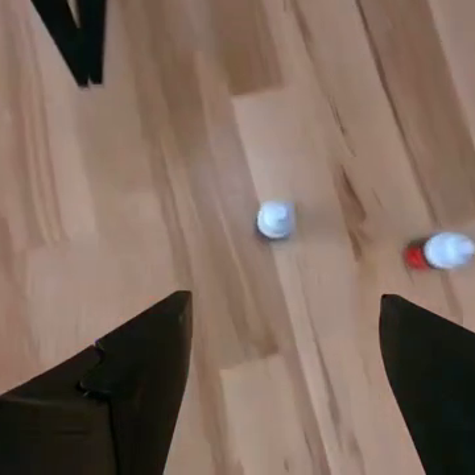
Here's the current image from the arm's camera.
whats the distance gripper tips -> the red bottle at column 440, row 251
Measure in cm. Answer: The gap is 12.5 cm.
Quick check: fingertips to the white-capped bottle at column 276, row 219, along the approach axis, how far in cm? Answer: Estimated 9.2 cm.
